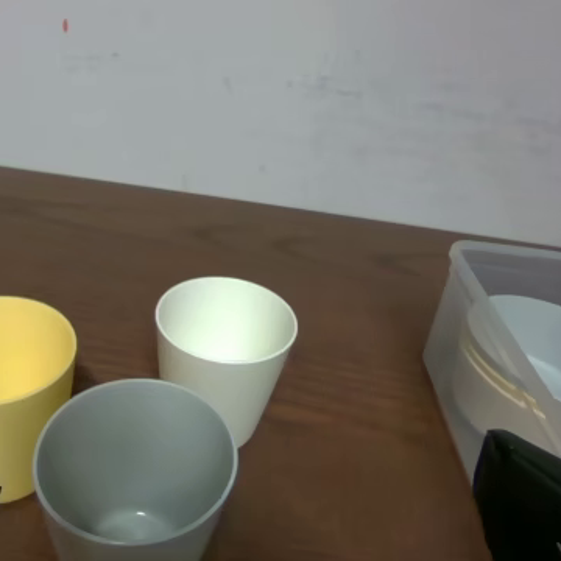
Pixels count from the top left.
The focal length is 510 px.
**Question:** Teleop check — nudging the hand 200 mm forward, would it still be short of the grey cup?
**Answer:** no

**Question:** Compute the lateral displacement of the grey cup from the center of the fingertips. In mm, please.
**Answer:** left: 42

